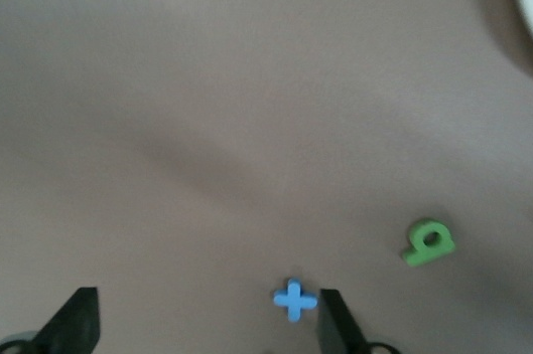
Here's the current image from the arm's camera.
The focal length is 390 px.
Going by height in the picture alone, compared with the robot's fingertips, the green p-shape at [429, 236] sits higher.
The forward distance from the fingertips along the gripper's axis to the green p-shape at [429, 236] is 10 cm.
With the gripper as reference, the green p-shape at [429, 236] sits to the right.
